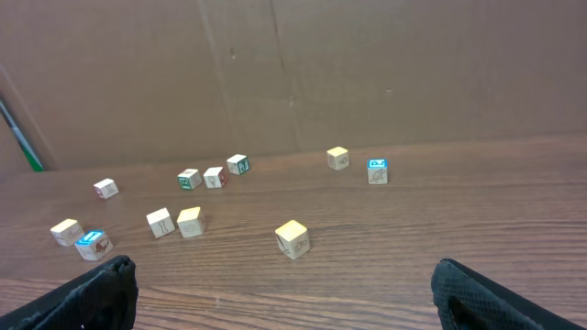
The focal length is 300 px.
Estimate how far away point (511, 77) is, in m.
0.494
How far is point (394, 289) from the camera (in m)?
0.295
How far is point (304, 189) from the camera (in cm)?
50.4
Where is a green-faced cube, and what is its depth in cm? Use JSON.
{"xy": [237, 161], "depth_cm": 58.4}
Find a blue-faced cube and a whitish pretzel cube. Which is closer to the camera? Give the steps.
Blue-faced cube: pixel (94, 246), depth ≈ 42.2 cm
Whitish pretzel cube: pixel (292, 236), depth ≈ 35.1 cm
Comparison: 35.1 < 42.2
Closer: whitish pretzel cube
